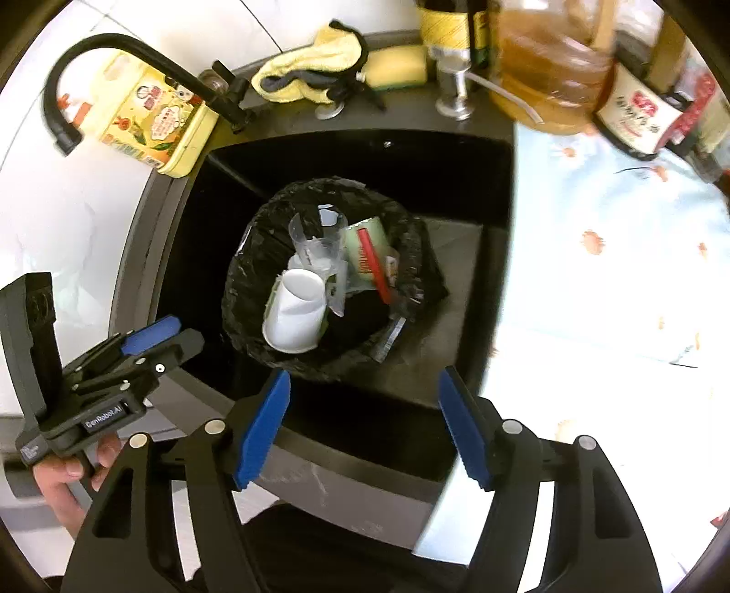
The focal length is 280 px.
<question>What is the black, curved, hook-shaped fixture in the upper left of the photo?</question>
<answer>It is a faucet.</answer>
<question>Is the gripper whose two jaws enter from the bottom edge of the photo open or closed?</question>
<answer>It is open.</answer>
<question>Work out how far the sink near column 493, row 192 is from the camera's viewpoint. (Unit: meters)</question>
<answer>0.279</answer>
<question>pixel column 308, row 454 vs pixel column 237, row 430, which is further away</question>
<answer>pixel column 308, row 454</answer>
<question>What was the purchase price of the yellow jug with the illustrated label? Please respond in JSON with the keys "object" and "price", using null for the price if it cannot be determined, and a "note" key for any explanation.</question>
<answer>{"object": "yellow jug with an illustrated label", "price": null, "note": "The purchase price cannot be determined from the photo."}</answer>
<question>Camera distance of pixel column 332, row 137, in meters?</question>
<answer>0.269</answer>
